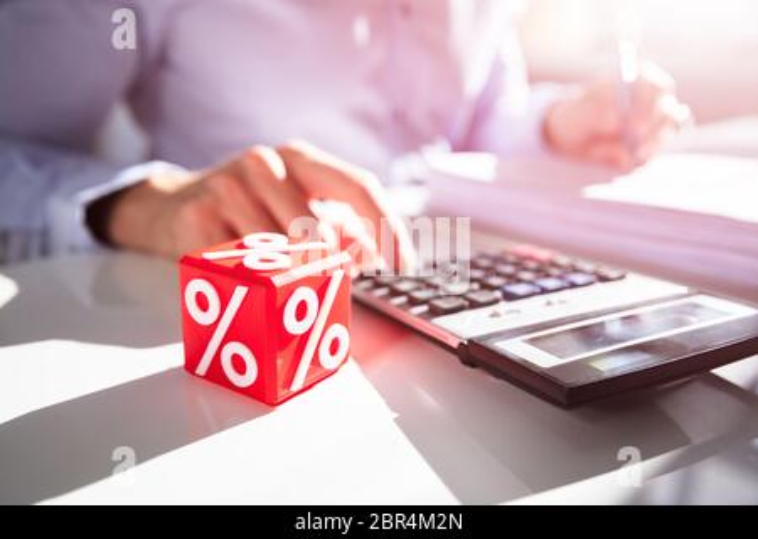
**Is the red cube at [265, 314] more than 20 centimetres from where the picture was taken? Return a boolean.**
true

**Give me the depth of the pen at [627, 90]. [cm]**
approx. 77.5 centimetres

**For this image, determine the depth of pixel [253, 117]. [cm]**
approx. 80.7 centimetres

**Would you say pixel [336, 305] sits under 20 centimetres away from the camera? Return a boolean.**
false

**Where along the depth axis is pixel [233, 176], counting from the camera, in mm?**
approx. 573 millimetres

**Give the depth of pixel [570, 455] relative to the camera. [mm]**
approx. 399 millimetres

